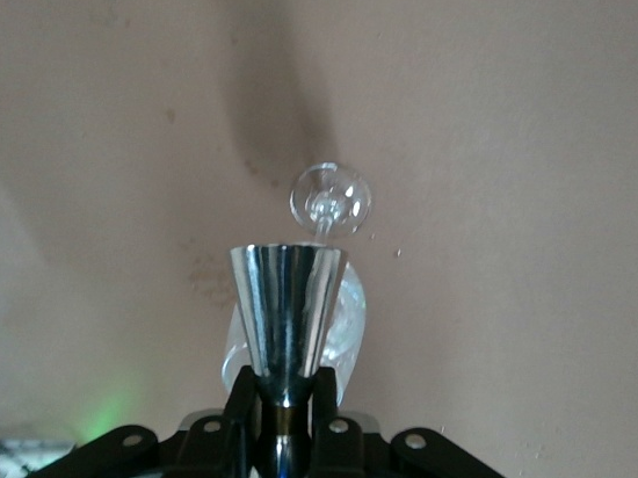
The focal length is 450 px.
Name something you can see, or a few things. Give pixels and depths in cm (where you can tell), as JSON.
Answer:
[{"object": "glass", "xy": [331, 200]}, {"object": "jigger", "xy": [288, 318], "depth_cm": 13.1}]

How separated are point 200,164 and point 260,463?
0.296m

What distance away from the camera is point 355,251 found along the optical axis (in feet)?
1.339

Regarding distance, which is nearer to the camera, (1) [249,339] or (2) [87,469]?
(2) [87,469]

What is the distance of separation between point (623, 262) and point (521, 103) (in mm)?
169

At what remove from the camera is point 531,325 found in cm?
42.5

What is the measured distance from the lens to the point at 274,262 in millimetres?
130

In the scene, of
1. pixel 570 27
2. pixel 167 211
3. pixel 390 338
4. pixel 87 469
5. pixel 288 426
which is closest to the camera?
pixel 87 469

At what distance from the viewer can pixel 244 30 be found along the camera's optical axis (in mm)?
320

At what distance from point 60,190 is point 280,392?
37.8 cm

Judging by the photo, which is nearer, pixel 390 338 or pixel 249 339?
pixel 249 339

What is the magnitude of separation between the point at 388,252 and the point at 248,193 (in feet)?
0.439

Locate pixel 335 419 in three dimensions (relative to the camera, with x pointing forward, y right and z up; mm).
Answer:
(121, 5, -49)

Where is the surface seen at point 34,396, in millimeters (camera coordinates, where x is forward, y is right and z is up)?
(615, -396, -219)

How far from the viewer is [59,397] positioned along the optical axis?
23.92 inches

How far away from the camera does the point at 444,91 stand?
323mm

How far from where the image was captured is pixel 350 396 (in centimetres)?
51.6

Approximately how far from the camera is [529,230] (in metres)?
0.372
